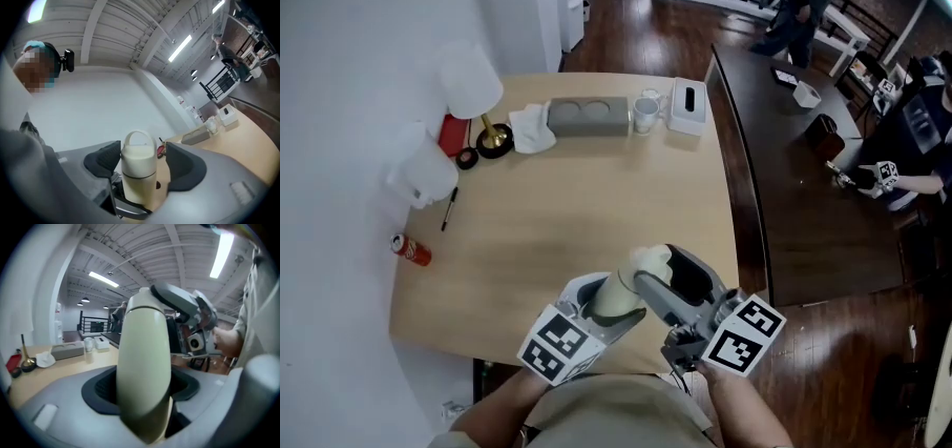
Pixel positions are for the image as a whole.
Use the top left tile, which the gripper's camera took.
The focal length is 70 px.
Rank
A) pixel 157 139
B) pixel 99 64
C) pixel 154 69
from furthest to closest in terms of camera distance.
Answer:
pixel 154 69
pixel 99 64
pixel 157 139

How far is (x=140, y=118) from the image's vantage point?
1.050 metres

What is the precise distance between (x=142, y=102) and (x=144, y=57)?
1.420 metres

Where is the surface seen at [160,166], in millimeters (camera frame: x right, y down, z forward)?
(158, 493, 451)

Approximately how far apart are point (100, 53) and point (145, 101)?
1.564 m

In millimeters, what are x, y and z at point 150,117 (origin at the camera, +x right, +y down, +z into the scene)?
(150, 143, 1171)

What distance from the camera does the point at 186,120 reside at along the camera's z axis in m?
1.291

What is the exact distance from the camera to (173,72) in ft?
12.525

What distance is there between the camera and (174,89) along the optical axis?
3.024m

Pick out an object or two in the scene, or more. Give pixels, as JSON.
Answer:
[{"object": "lid", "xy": [138, 153]}]

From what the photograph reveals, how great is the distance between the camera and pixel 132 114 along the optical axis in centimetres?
102.0

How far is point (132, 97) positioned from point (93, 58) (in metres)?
1.367

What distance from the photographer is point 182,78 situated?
4.660 m

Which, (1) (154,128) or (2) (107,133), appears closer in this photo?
(2) (107,133)

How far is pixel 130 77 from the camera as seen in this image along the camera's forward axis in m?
1.634

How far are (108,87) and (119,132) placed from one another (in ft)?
2.644

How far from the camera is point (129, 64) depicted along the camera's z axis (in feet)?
6.064

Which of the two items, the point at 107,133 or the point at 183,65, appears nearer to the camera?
the point at 107,133
